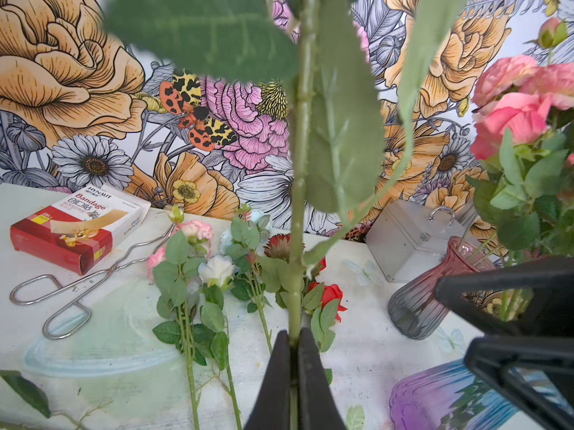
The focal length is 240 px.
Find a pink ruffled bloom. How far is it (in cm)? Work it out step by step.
Location: (518, 112)
Opposite edges: (502, 98), (518, 144)
Size in the image = sqrt((518 - 502)^2 + (144 - 98)^2) = 49 px
Actual size: about 5.2 cm
Depth = focal length * actual size / size in the image = 240 * 5.2 / 49 = 25.5 cm
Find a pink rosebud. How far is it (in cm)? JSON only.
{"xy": [157, 257], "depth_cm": 38.8}
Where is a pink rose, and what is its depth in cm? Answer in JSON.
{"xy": [508, 72], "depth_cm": 31.3}
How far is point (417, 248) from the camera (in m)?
0.60
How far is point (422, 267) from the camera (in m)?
0.64
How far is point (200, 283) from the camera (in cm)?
43.0
